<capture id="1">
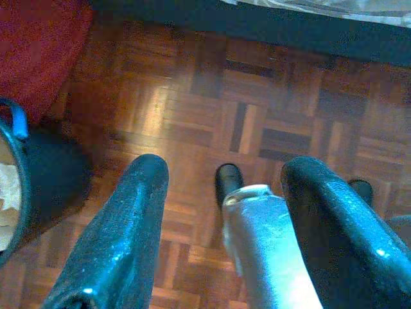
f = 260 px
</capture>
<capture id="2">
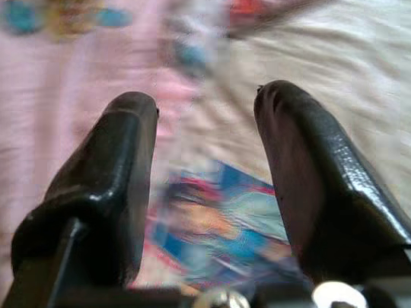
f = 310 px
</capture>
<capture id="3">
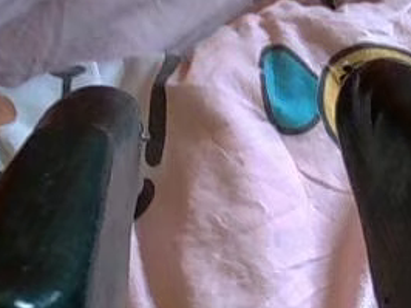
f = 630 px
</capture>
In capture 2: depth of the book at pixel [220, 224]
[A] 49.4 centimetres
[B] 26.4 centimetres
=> B
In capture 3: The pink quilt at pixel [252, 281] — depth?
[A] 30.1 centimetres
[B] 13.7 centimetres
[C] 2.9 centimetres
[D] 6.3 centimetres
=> A
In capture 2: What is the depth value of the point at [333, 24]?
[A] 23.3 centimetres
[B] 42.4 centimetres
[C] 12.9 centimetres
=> B
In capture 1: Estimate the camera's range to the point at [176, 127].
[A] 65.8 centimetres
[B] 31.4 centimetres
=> A
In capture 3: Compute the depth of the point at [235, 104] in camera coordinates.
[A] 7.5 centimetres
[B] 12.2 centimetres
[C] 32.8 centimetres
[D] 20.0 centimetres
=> C
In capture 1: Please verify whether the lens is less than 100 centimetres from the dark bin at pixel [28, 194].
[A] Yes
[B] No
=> A
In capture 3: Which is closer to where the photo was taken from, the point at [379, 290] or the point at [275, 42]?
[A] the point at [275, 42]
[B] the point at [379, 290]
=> B
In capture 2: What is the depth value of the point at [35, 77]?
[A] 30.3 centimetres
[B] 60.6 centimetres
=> A
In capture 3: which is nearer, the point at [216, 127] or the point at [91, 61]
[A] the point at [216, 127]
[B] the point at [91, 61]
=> A
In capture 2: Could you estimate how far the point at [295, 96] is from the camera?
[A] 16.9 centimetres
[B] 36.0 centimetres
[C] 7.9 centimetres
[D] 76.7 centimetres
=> C
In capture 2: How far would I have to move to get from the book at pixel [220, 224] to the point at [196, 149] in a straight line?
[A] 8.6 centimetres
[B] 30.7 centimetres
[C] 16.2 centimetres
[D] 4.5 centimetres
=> A
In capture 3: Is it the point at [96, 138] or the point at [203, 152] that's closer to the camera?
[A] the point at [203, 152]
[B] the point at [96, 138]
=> B
